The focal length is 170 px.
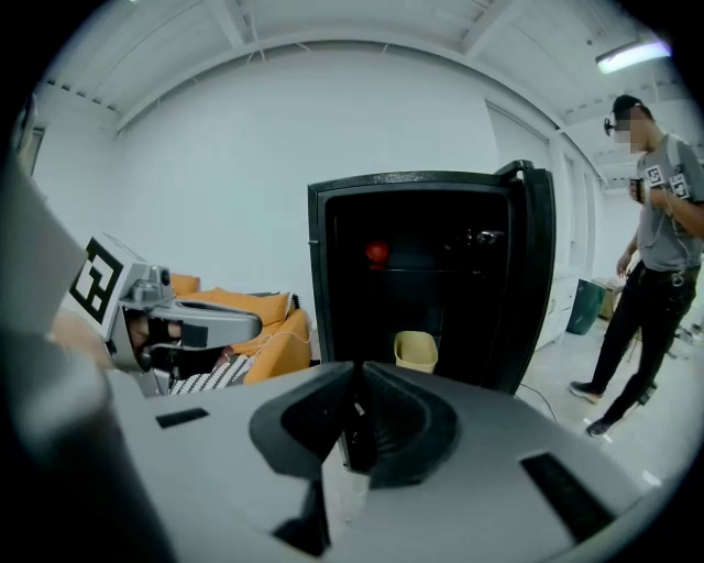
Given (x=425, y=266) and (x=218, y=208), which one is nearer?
(x=425, y=266)

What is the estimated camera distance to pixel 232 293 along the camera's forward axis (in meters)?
0.905

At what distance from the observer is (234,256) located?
957mm

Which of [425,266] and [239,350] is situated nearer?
[425,266]

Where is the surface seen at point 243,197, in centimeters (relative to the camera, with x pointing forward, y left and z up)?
(87.6, 70.7, 52.7)

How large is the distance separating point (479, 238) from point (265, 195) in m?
1.091

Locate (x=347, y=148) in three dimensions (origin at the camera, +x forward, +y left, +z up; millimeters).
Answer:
(842, 46, 787)

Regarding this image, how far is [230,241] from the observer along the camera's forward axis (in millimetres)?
933

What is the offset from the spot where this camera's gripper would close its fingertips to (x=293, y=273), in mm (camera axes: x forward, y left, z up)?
(902, 381, 96)

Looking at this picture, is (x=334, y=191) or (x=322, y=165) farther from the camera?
(x=322, y=165)

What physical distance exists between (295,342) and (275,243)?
600mm

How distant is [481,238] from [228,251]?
4.215 ft

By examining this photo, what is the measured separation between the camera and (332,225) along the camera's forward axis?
0.302 meters

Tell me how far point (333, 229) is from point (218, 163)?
1.255 m

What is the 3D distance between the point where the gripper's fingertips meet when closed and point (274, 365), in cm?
60.0

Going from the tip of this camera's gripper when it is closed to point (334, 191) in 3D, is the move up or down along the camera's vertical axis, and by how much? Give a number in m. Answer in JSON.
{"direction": "up", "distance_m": 0.207}

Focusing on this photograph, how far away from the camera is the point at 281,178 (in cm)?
86.6

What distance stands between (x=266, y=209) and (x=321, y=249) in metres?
0.863

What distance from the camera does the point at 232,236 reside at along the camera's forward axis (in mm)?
927

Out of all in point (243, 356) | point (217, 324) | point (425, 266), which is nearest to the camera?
point (217, 324)

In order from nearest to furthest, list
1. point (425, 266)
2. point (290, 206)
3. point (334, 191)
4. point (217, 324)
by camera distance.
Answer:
point (217, 324) → point (334, 191) → point (425, 266) → point (290, 206)

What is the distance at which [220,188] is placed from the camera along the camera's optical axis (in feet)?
2.789

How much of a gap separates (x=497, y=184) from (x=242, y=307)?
3.800ft

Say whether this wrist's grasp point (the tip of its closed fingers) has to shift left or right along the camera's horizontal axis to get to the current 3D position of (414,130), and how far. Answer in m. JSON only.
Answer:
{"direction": "right", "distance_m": 0.382}

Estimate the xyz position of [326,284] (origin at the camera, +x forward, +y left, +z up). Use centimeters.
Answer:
(30.8, 5.4, -0.8)

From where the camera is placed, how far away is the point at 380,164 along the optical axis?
34.26 inches

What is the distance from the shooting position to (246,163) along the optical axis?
828 millimetres
